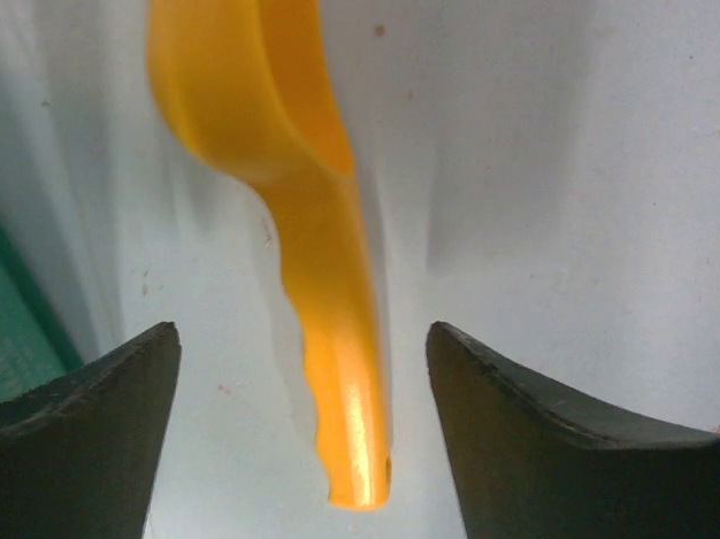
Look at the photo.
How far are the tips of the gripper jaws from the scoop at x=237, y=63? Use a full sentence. The scoop at x=237, y=63 lies roughly 7.7 cm from the fingertips.
